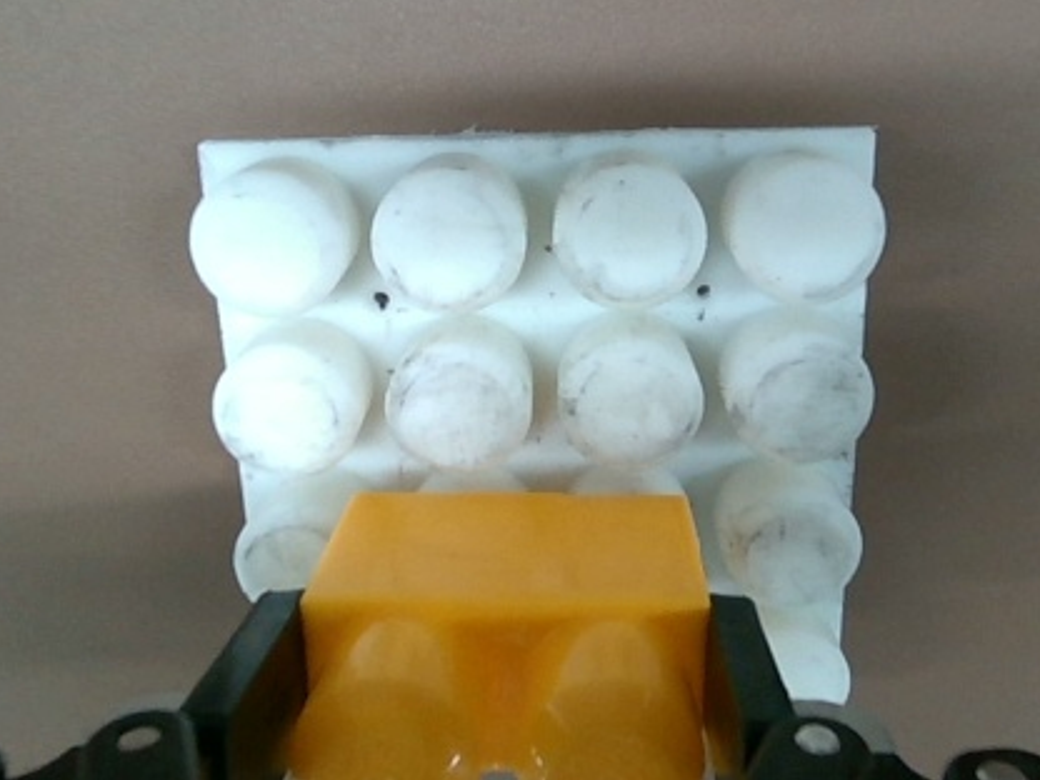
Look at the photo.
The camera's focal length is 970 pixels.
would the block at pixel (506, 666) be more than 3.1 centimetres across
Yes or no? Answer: yes
